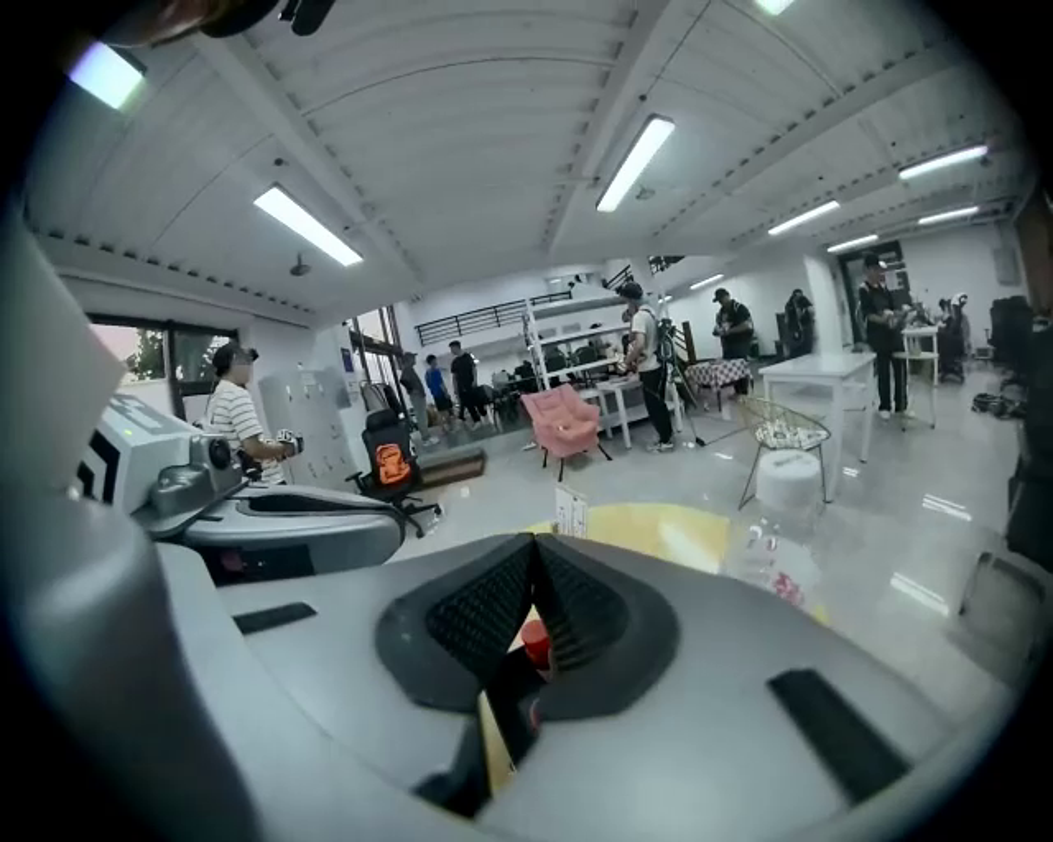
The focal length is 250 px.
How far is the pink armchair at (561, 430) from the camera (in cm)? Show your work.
Real size ≈ 68.1 cm
Edges: (536, 439), (597, 419)
Size in the image = sqrt((597 - 536)^2 + (439 - 419)^2) = 64 px
Depth = focal length * real size / size in the image = 250 * 68.1 / 64 = 266.0 cm
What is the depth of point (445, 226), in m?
2.354
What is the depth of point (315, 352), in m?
3.304
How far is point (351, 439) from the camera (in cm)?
328.4
